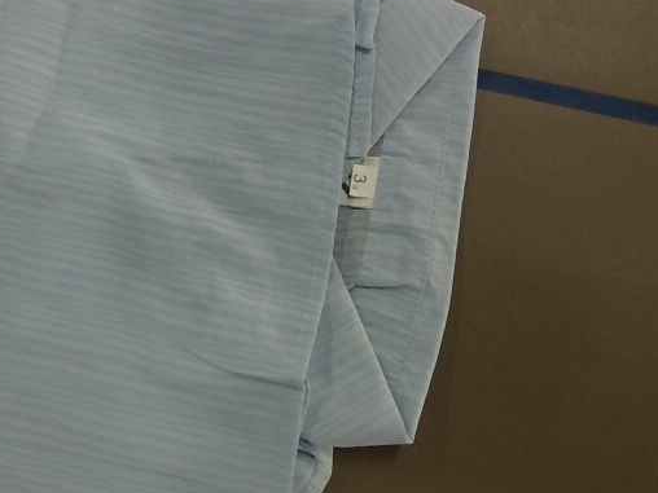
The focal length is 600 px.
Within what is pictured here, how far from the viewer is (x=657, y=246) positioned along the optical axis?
27.5 centimetres

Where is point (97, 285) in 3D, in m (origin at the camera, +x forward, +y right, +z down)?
(0.278, -0.108, 0.018)

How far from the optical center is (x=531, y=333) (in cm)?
27.3

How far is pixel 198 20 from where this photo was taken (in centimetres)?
28.5

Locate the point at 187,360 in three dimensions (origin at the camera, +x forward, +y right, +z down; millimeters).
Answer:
(273, -65, 52)

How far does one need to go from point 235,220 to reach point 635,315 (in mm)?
186

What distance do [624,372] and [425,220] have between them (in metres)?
0.110

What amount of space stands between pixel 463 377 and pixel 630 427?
0.075 m

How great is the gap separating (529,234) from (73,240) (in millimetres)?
213

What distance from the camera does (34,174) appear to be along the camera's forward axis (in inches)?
11.17

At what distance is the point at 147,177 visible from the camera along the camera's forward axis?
281mm

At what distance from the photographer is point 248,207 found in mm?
281

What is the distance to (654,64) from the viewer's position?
0.282m

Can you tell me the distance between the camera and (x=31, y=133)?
28.5cm

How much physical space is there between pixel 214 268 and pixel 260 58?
10.3cm

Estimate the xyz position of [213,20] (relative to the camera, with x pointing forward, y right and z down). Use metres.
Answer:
(0.285, -0.056, -0.110)

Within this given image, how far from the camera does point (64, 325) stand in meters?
0.277

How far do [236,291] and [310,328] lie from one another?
0.124ft
